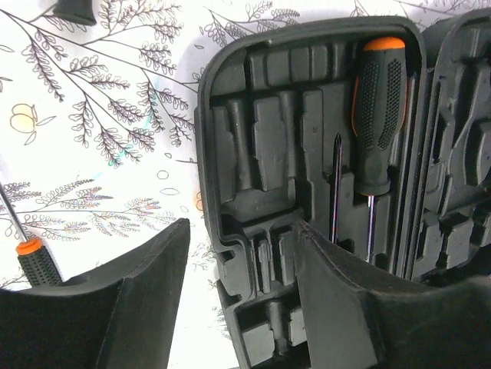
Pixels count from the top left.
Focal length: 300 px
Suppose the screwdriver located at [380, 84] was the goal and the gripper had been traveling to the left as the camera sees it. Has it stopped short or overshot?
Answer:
overshot
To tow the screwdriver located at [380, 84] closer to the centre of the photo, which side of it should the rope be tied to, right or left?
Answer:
left
